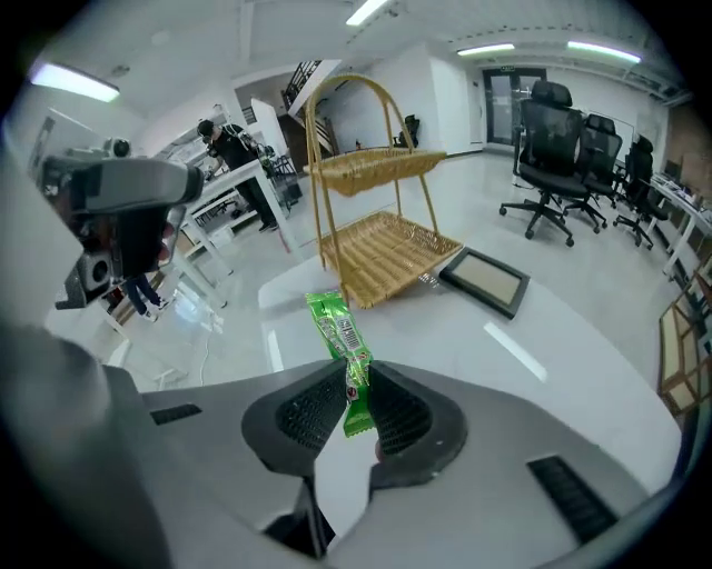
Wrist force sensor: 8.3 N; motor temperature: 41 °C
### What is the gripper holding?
It is holding a small green packet between its jaws.

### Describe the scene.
A gripper reaches over a white table with a two-tier wicker stand, a dark-framed flat item and a green snack-like wrapper. Behind it is a bright room with a shiny floor, black office chairs on the right and a person in dark clothes near white desks on the left.

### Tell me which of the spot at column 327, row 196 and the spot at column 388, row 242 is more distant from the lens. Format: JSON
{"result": "spot at column 388, row 242"}

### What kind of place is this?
A bright, open office or workshop

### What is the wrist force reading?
8.3 N

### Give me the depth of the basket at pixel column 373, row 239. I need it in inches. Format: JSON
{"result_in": 16.1}

